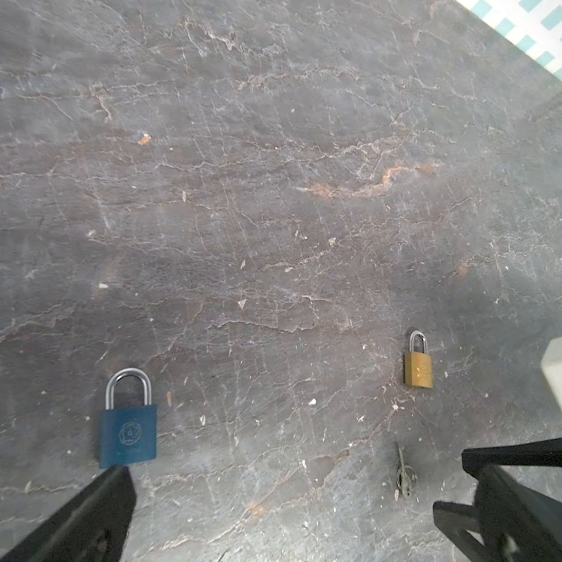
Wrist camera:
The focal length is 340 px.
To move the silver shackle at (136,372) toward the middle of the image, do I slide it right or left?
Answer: right
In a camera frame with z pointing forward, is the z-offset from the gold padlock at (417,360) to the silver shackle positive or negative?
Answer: negative
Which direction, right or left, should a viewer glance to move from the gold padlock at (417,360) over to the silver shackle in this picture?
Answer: left
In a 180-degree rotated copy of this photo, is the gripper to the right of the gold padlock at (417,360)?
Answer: yes
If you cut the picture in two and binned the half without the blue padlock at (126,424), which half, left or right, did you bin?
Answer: right
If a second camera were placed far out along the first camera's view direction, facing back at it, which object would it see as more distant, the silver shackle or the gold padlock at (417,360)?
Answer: the silver shackle
